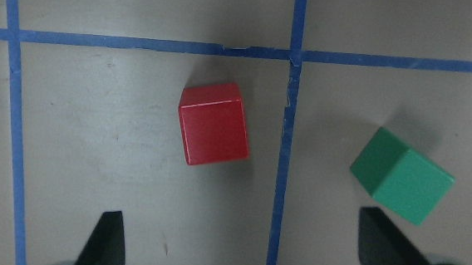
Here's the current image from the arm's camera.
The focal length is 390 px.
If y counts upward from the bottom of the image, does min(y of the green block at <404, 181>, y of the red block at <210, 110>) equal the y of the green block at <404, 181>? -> yes
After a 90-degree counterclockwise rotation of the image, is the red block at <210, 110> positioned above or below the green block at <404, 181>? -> below
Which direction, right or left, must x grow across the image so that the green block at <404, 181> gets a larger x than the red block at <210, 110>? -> right
